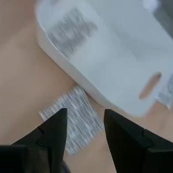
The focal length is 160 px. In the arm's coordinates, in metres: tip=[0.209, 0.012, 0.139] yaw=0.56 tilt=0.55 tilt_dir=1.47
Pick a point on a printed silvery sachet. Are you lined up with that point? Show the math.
Printed silvery sachet: pixel (72, 118)
Spot straight below the gripper: (44, 106)
Error right in the image ≈ 0.047 m
Error up in the image ≈ -0.020 m
Image right, in the arm's axes = (cos(yaw), sin(yaw)) = (cos(0.56), sin(0.56)) = (0.847, 0.531)
Image up, in the arm's axes = (-sin(yaw), cos(yaw)) = (-0.531, 0.847)
Move = error right × image right + error up × image up = 0.047 × (0.847, 0.531) + (-0.020) × (-0.531, 0.847) = (0.050, 0.008) m
Target = tip + move = (0.209, 0.012) + (0.050, 0.008) = (0.259, 0.020) m
Distance to move = √(0.050² + 0.008²) = 0.051 m
Lined up (within 0.02 m)? 0.051 ≥ 0.02, so no
